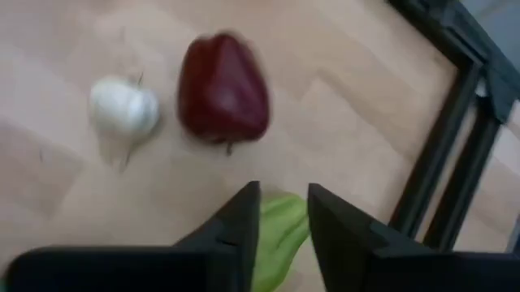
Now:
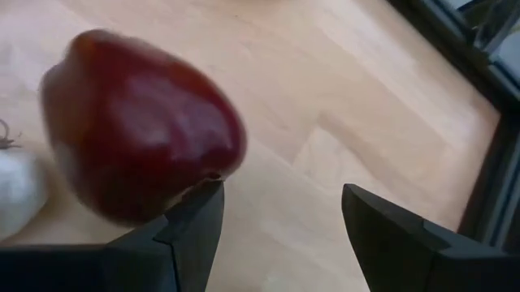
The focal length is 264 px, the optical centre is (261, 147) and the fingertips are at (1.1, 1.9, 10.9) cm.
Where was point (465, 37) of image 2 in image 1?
[425, 8]
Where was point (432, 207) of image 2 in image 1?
[403, 136]
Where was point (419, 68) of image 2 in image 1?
[391, 34]
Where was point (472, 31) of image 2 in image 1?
[429, 3]
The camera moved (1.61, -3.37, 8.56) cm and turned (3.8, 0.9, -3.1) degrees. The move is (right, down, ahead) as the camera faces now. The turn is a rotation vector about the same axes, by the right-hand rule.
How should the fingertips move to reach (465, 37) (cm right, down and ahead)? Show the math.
Same point in image 1: (425, 8)
Lens distortion: small
Without the rotation = (425, 8) rotated by (-3.8, -0.9, 3.1) degrees = (421, 39)
Parallax in x = 421 - 465 = -44 px
Pixels from centre = 421 - 261 = 160 px
Depth = (focal length · move right - pixels from centre · move ahead) / parallax = (264 · 1.61 - 160 · 8.56) / (-44) = (425.04 - 1369.6) / (-44) = -944.56 / (-44) = 21.5 cm
Right of the camera ≈ 16.9 cm
Down from the camera ≈ -9.0 cm
Offset = (right, down, depth) - fingertips = (16.9, -9.0, 21.5) - (1.1, 1.9, 10.9) = (15.8, -10.9, 10.6) cm
Would closing now pinch that exact spot? no
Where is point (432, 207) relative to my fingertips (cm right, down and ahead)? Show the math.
Same point in image 1: (403, 136)
Lens distortion: small
Without the rotation = (403, 136) rotated by (-3.8, -0.9, 3.1) degrees = (398, 161)
Parallax in y = 161 - 207 = -46 px
Pixels from centre = 161 - 147 = 14 px
Depth = (focal length · move down - pixels from centre · move ahead) / parallax = (264 · (-3.37) - 14 · 8.56) / (-46) = (-889.68 - 119.84) / (-46) = -1009.52 / (-46) = 21.9 cm
Right of the camera ≈ 14.3 cm
Down from the camera ≈ 5.1 cm
Offset = (right, down, depth) - fingertips = (14.3, 5.1, 21.9) - (1.1, 1.9, 10.9) = (13.2, 3.2, 11.0) cm
Would closing now pinch that exact spot? no
